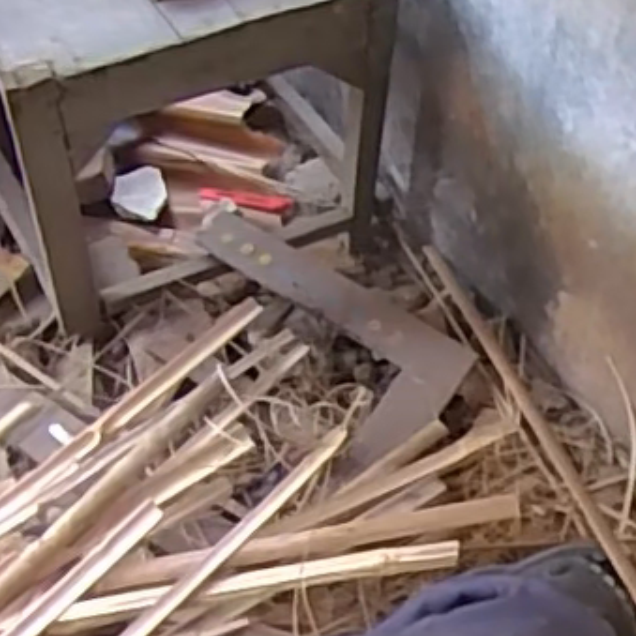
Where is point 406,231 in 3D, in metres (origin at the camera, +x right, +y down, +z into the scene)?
(0.118, -0.116, 1.402)

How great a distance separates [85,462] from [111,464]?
0.03 metres

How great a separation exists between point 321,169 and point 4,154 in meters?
0.43

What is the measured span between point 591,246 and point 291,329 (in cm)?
39.0

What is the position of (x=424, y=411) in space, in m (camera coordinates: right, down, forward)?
(0.121, 0.106, 1.203)

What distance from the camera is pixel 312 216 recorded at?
4.595 ft

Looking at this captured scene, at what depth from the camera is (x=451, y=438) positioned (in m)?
1.19

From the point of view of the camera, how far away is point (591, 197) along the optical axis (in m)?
1.06

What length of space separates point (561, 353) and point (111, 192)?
644 mm

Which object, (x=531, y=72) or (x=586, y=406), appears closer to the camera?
(x=531, y=72)

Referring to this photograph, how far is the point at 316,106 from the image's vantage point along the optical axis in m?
1.50

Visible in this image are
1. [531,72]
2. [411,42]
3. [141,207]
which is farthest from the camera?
[141,207]

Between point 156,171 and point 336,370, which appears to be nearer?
point 336,370

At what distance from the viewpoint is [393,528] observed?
1.05 m

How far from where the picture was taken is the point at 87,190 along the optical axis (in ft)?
4.66

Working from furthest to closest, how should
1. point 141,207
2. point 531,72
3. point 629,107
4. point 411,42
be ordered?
1. point 141,207
2. point 411,42
3. point 531,72
4. point 629,107

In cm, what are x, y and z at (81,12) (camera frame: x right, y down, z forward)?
(-23.6, -30.5, 103.1)

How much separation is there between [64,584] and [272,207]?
1.996 ft

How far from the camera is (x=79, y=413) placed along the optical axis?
1.20 m

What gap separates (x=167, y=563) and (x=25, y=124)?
1.478 ft

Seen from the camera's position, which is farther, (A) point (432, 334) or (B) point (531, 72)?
(A) point (432, 334)

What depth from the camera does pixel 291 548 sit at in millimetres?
1038

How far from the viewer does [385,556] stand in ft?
3.26
